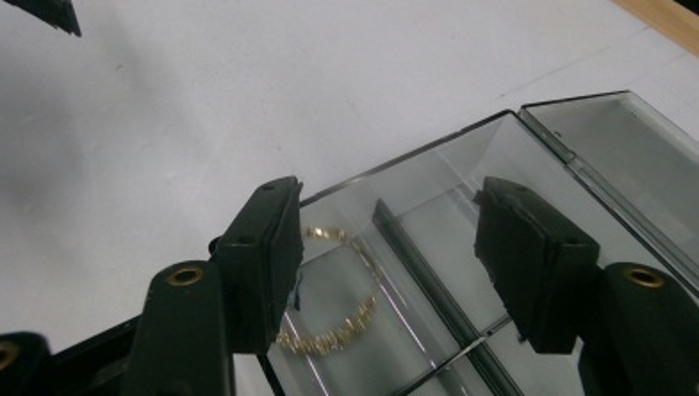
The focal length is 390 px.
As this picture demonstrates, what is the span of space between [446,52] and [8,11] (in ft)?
0.84

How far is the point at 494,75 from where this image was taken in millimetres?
229

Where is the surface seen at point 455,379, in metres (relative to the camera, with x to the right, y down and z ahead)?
(0.038, 0.064, 0.136)

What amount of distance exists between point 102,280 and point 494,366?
149 mm

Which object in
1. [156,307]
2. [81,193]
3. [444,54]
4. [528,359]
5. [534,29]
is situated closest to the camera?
[156,307]

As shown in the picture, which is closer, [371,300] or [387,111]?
[371,300]

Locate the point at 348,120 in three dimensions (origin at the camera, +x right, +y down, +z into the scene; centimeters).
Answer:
(0.0, -4.0, 20.1)

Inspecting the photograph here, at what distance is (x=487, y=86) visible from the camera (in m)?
0.22

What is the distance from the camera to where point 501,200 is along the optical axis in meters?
0.09

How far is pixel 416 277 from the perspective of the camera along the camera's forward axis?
0.508ft

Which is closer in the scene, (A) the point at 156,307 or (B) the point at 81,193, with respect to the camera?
(A) the point at 156,307

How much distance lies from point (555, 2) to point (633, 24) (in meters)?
0.06

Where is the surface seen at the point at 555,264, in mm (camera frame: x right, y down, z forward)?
(37, 12, 69)

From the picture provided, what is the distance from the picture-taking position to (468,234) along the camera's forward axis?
16.9 cm

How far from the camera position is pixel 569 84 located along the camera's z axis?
0.23 meters

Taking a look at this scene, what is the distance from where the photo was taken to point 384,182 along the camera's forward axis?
13.6cm

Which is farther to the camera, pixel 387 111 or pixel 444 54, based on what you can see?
pixel 444 54

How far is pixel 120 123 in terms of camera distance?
0.621 ft

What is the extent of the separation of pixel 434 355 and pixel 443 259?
3.9 cm

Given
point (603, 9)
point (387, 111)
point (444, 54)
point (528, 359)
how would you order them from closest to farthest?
point (528, 359)
point (387, 111)
point (444, 54)
point (603, 9)

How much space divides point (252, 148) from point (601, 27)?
0.841 feet

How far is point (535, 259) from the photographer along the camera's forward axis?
2.90 inches

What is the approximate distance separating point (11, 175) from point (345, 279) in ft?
0.49
